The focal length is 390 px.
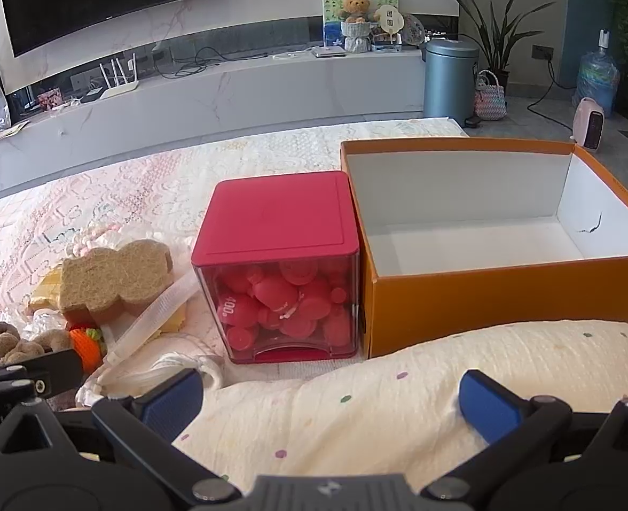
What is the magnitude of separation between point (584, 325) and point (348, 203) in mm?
190

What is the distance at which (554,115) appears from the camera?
6.120ft

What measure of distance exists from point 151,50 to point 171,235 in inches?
68.45

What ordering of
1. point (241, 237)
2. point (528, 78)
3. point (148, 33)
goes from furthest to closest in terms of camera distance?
point (528, 78) → point (148, 33) → point (241, 237)

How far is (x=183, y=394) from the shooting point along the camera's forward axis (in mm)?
115

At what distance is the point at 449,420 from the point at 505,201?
1.256ft

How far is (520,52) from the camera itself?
1913 millimetres

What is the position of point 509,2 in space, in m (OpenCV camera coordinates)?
(0.958, -1.298, 1.551)

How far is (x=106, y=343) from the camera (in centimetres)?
34.3

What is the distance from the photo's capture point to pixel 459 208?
45.1 cm

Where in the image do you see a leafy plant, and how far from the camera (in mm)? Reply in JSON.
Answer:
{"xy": [501, 39], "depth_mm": 1672}

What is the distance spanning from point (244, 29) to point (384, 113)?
2.677ft

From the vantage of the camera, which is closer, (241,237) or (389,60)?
(241,237)

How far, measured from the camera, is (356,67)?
5.556 feet

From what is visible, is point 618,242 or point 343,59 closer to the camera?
point 618,242

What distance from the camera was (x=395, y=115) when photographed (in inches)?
72.30

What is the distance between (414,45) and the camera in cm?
176.0

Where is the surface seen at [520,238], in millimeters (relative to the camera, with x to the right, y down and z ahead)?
(246, -24, 435)
